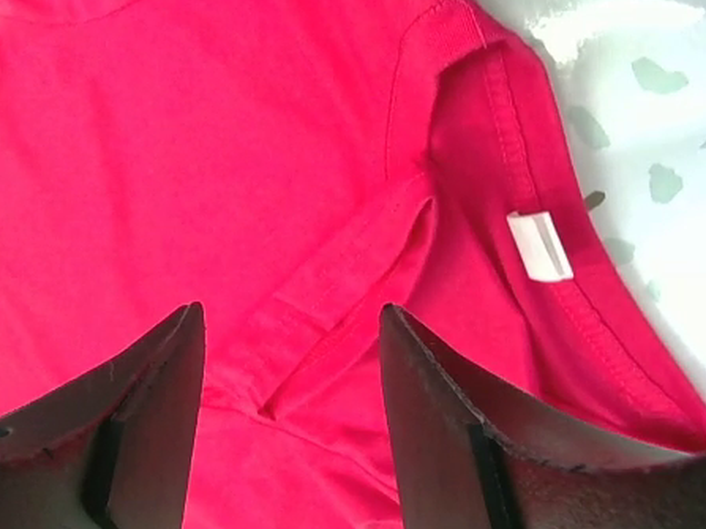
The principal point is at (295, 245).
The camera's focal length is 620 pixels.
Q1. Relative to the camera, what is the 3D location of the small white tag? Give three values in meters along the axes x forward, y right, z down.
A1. [0.225, 0.086, -0.005]

